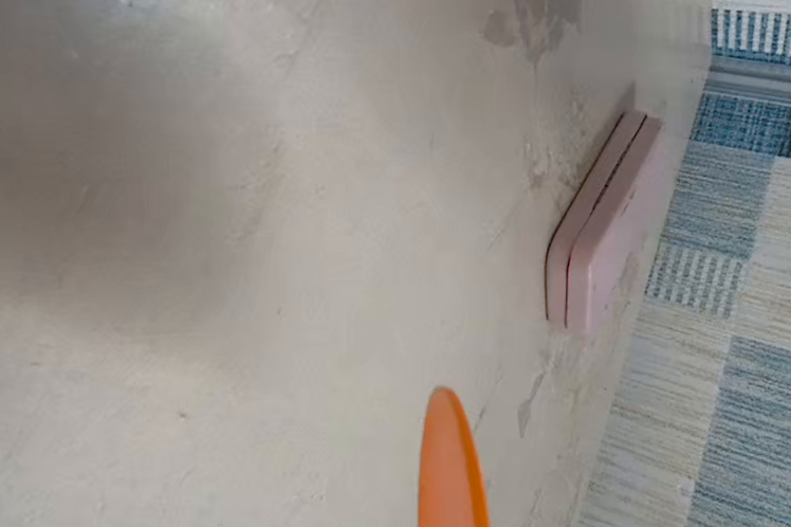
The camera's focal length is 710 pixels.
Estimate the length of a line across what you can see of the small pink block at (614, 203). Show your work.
Physical size: about 15.9 cm
Endpoints: (557, 324), (655, 118)
Apparent size = sqrt((655 - 557)^2 + (324 - 118)^2) = 228 px
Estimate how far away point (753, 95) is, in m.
0.868
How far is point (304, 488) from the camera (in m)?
0.234
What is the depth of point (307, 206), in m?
0.203
